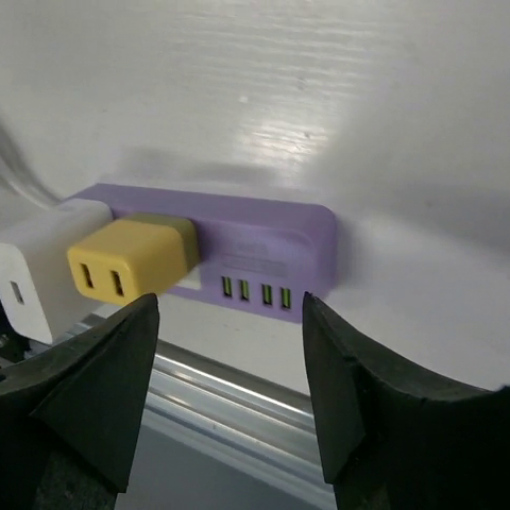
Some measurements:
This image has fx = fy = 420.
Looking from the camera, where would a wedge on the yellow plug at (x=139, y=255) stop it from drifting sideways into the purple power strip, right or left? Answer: right
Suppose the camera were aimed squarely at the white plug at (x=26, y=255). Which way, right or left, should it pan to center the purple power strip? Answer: right
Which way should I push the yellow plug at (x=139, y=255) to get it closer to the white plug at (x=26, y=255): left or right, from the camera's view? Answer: left
